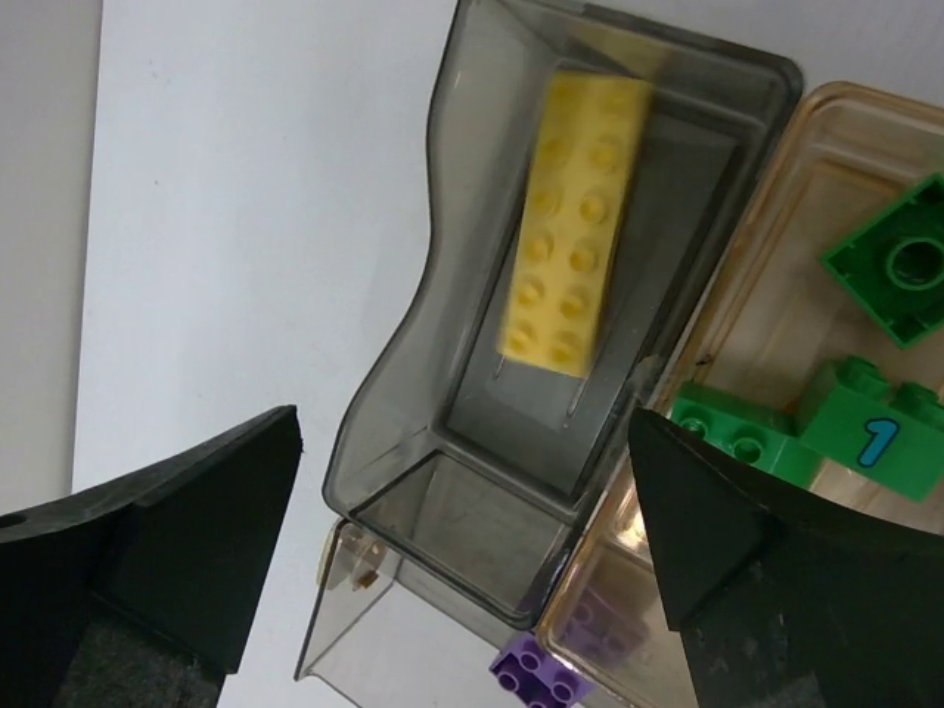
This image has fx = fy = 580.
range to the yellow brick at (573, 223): 7in.
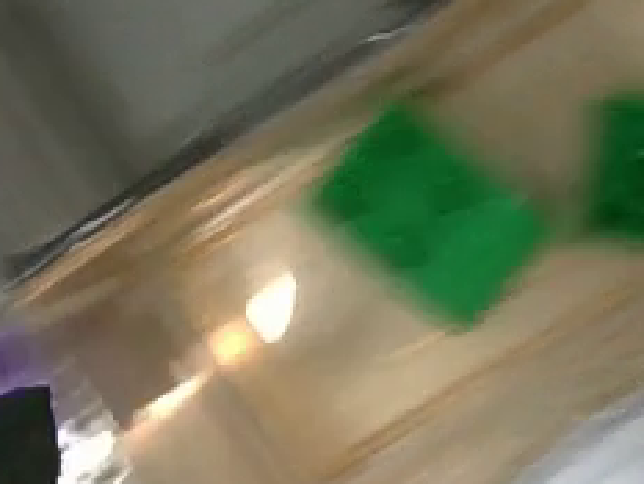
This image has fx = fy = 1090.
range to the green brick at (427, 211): 9in.
